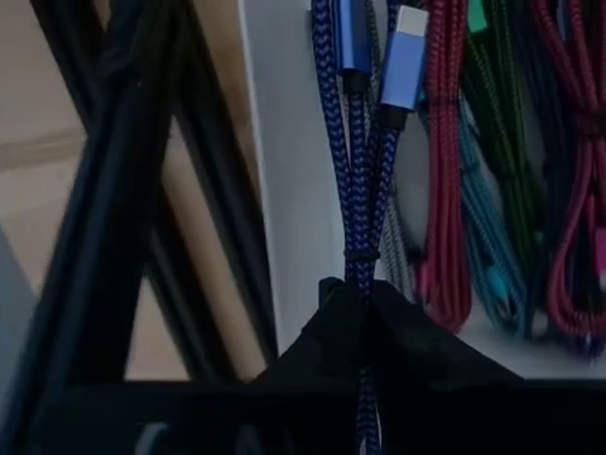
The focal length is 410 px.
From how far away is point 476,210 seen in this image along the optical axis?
0.605 feet

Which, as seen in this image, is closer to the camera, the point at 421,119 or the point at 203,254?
the point at 421,119

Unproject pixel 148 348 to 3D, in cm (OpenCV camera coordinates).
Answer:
(-11.2, 8.8, 30.3)

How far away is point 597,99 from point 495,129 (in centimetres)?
3.9

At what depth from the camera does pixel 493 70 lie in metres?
0.174

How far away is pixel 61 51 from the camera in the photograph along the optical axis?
9.16 inches

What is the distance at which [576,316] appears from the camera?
167 millimetres

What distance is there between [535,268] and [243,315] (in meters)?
0.178

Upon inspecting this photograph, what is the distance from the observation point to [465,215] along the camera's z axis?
188mm

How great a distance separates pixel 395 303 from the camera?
0.088m

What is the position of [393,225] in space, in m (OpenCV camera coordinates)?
(0.045, -0.001, 0.203)

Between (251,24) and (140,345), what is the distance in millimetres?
249

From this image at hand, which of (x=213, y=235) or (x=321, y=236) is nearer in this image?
(x=321, y=236)

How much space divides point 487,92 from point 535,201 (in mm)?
55

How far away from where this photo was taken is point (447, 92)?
0.559 feet

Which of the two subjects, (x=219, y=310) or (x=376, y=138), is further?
(x=219, y=310)

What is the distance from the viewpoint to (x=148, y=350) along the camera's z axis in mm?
305
